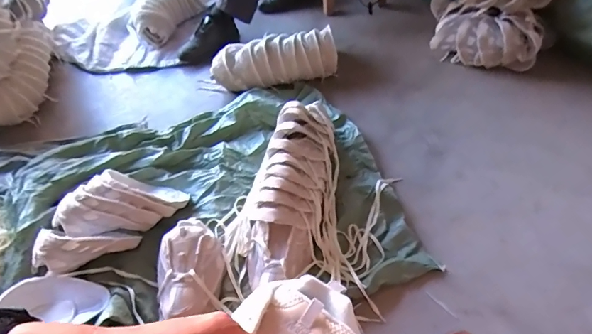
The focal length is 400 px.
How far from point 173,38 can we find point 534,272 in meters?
1.392

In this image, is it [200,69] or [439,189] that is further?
[200,69]

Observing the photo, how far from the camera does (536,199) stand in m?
1.033

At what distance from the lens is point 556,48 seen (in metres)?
1.338

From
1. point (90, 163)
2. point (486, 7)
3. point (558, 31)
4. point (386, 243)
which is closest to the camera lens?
point (386, 243)

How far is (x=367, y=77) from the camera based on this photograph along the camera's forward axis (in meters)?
1.354

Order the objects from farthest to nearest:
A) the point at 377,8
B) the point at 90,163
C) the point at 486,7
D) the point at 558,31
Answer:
the point at 377,8 > the point at 558,31 > the point at 486,7 > the point at 90,163

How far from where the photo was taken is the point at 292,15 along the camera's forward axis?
157.6 cm

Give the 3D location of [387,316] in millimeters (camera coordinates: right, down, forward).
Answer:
(197, 323, 858)

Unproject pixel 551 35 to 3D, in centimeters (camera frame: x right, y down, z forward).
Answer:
(85.9, -44.0, 133.1)

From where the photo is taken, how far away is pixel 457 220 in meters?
1.030

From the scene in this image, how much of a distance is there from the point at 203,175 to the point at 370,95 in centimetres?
60.6

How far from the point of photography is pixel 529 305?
86.8 centimetres

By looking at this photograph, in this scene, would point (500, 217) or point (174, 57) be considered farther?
point (174, 57)

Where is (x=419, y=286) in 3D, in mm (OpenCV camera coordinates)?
(276, 268, 887)

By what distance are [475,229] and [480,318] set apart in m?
0.228

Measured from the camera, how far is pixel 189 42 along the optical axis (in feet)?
4.766

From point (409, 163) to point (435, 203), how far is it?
0.139 meters

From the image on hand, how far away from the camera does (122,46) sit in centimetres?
150.8

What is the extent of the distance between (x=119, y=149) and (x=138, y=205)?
0.271m

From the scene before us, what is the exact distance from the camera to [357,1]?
1.509 metres

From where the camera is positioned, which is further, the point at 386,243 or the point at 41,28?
the point at 41,28

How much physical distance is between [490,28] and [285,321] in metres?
1.191
